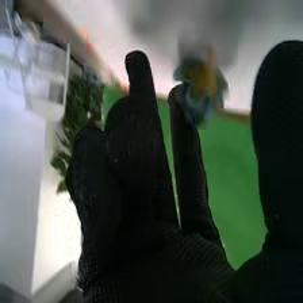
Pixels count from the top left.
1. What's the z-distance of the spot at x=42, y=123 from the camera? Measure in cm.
about 239.5 centimetres
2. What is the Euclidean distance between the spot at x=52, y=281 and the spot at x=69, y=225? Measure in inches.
about 23.1 inches
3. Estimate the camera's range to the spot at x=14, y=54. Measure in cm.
about 231.9 centimetres
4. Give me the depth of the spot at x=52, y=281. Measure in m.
about 2.681 metres
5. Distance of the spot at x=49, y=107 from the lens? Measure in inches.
about 91.9 inches
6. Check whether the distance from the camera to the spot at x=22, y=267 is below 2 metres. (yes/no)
no
